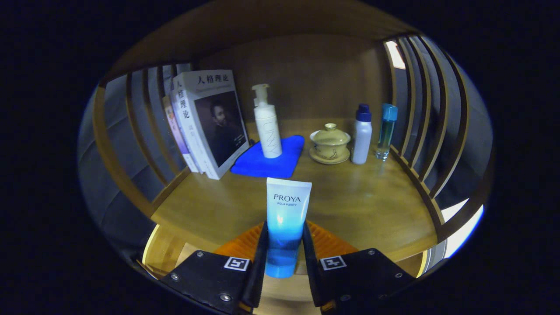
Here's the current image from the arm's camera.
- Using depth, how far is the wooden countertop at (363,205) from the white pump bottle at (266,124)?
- roughly 23.0 cm
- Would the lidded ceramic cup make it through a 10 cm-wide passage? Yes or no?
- yes
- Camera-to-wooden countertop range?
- roughly 17.8 cm
